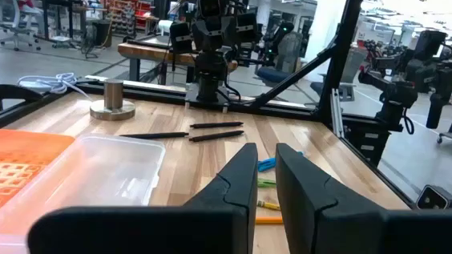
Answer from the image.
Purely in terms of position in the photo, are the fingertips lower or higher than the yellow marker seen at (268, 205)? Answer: higher
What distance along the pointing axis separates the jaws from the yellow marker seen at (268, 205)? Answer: approximately 21.9 centimeters
